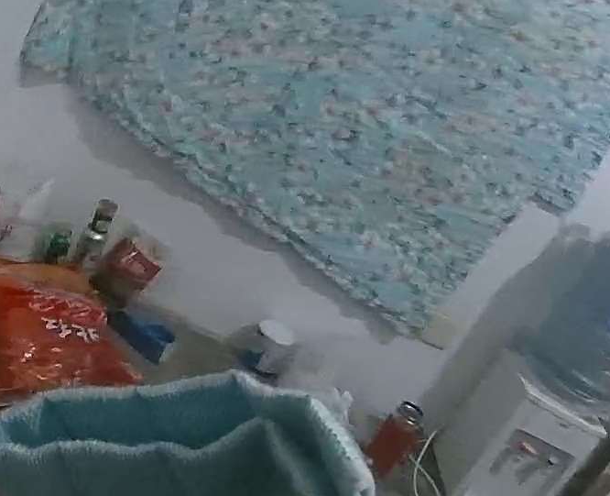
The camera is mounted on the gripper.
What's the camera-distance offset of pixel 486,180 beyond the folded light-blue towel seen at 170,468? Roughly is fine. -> 1.5 m
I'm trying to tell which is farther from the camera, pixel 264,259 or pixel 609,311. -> pixel 264,259
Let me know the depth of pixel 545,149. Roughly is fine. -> 1.6 m
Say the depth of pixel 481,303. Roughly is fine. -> 1.8 m
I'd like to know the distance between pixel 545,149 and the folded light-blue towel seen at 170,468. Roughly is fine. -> 1.7 m
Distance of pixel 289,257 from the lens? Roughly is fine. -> 1.8 m
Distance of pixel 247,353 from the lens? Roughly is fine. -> 1.8 m
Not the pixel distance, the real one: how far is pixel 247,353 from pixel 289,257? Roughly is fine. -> 0.3 m
